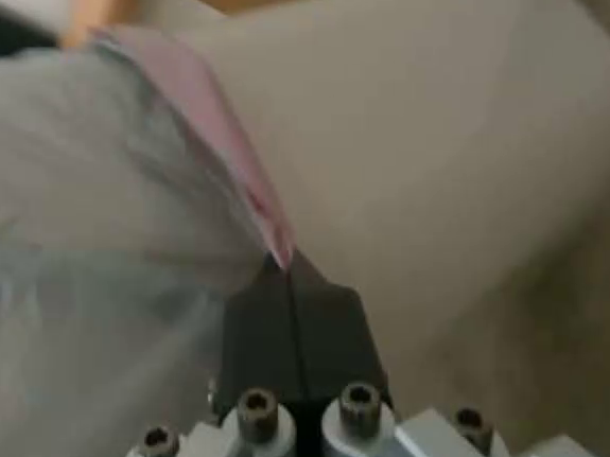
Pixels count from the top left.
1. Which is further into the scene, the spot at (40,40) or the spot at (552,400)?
the spot at (40,40)
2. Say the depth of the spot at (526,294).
around 535 mm
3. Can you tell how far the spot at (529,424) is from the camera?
around 508 mm
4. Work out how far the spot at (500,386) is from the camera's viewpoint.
around 542 mm
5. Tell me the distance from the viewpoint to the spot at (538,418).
around 504 mm
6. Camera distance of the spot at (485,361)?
around 561 mm
